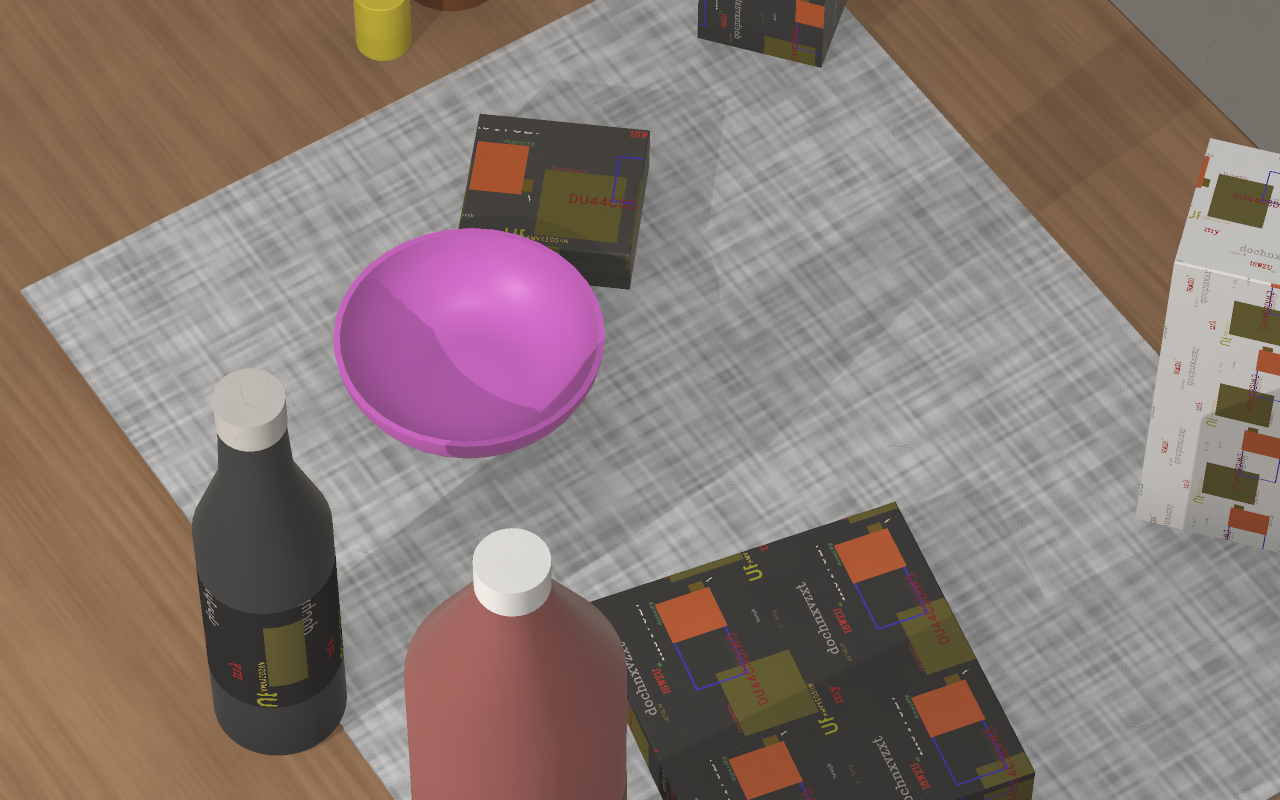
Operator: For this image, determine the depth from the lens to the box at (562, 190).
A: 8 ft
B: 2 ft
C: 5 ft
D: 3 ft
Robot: A: 8 ft
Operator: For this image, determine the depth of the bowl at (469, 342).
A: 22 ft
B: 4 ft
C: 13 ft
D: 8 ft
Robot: D: 8 ft
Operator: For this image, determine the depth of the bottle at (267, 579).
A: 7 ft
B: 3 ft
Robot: A: 7 ft
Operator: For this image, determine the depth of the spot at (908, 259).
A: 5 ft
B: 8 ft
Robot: B: 8 ft
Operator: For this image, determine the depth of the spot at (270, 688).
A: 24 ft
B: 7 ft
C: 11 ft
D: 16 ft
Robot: B: 7 ft
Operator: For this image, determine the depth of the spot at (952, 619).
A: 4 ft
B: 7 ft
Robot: B: 7 ft
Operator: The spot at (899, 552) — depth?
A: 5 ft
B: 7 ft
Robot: B: 7 ft
